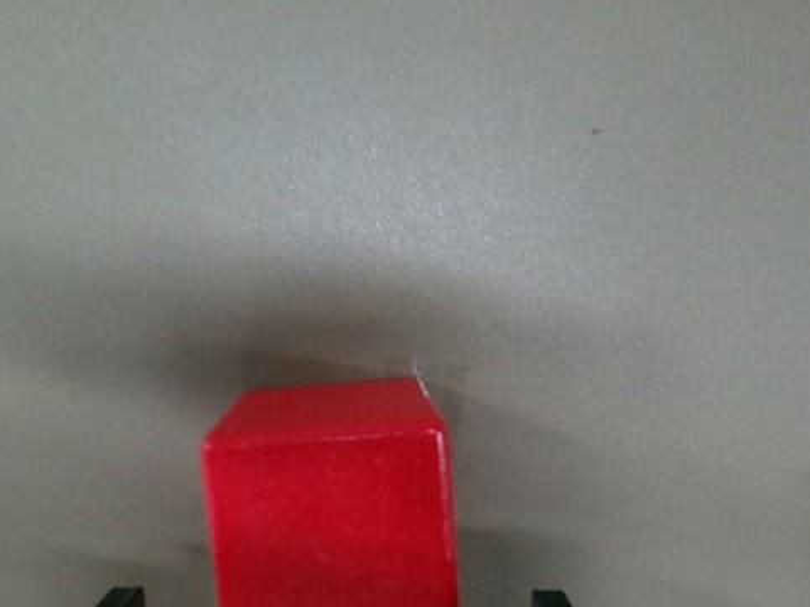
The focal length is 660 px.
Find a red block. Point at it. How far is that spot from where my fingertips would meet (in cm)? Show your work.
Where the fingertips would meet: pixel (340, 605), depth ≈ 16.4 cm
Red block: pixel (326, 476), depth ≈ 13.1 cm
Ahead = object depth - fingertip depth = 13.1 - 16.4 = -3.3 cm
Right of the fingertips ≈ -0.1 cm
Down from the fingertips ≈ -3.8 cm
Total distance = √(ahead² + right² + down²) = √((-3.3)² + (-0.1)² + (-3.8)²) = 5.0 cm
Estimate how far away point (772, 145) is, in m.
0.174
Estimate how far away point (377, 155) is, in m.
0.169
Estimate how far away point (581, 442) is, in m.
0.183
